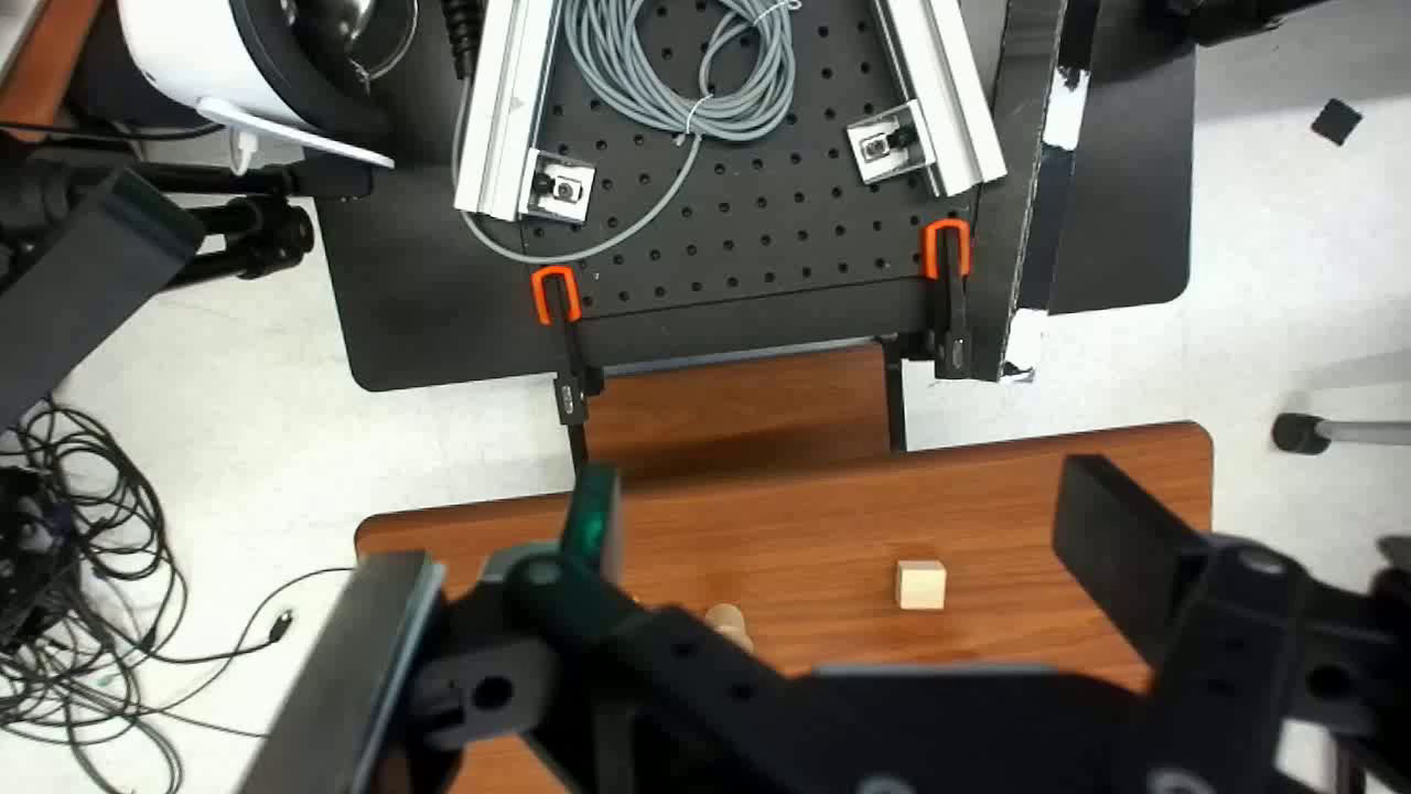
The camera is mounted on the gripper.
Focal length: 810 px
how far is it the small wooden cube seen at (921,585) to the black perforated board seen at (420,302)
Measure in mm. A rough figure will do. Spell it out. Four hundred five millimetres.
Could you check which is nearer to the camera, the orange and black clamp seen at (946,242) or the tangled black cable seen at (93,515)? The orange and black clamp.
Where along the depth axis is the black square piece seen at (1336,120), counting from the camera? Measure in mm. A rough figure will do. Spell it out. One thousand one hundred fifty-two millimetres.
